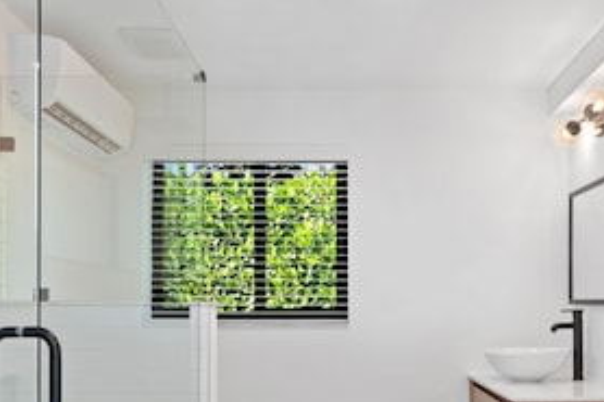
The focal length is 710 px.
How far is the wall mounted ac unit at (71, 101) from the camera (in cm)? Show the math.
Endpoints: (9, 57), (134, 124)
True span ≈ 34.6 cm
Apparent span = √((134 - 9)² + (124 - 57)²) = 142 px
Distance = focal length · true span / apparent span = 710 · 34.6 / 142 = 173.0 cm
